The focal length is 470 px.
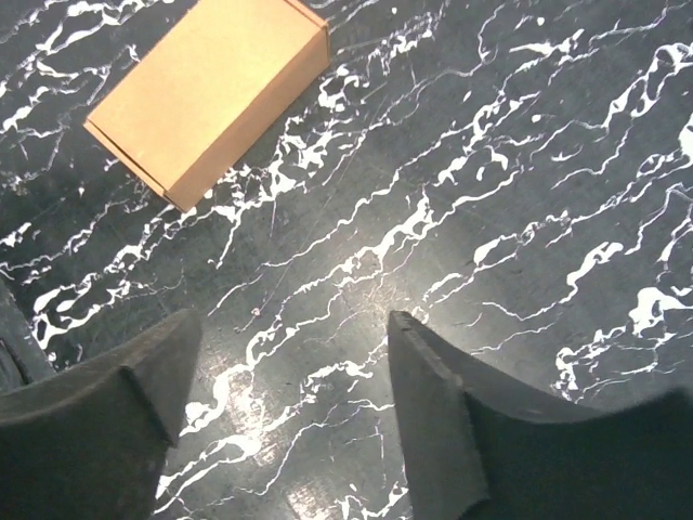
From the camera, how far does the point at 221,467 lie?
1.153ft

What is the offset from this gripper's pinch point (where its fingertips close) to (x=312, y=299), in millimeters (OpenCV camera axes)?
(-10, 12, 226)

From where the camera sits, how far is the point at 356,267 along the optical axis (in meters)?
0.379

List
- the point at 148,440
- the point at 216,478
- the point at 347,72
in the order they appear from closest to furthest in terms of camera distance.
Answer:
1. the point at 148,440
2. the point at 216,478
3. the point at 347,72

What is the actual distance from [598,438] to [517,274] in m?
0.348

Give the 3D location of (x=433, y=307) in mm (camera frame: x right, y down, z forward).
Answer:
(68, 37, 373)

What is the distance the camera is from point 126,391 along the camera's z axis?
9.4cm

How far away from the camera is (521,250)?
38.1 cm

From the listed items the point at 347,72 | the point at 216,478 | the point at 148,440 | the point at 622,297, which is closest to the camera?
the point at 148,440

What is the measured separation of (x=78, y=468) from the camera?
0.243 ft

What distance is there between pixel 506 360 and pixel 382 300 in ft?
0.341

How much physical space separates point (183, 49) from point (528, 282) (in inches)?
12.80

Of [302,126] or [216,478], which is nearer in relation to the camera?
[216,478]

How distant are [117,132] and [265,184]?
0.395 feet

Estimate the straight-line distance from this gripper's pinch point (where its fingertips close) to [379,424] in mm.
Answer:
238

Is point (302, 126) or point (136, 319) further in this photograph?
point (302, 126)

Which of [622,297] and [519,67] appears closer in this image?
[622,297]

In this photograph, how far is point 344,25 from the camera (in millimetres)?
417

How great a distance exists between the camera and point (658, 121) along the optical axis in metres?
0.401

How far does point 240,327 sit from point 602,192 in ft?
1.017

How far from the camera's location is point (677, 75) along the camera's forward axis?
16.09 inches

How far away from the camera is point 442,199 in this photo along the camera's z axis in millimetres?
389

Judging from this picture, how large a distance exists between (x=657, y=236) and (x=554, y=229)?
7.9 cm

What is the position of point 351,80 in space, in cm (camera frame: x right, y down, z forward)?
(0.4, -15.5, 40.8)

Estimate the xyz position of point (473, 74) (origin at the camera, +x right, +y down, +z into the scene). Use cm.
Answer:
(10.8, -15.8, 40.9)

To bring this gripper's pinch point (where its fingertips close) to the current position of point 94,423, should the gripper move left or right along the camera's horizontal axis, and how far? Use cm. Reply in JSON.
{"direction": "left", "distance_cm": 2.7}

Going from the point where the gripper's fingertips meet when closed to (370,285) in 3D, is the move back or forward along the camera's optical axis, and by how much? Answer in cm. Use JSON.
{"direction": "forward", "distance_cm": 22.8}
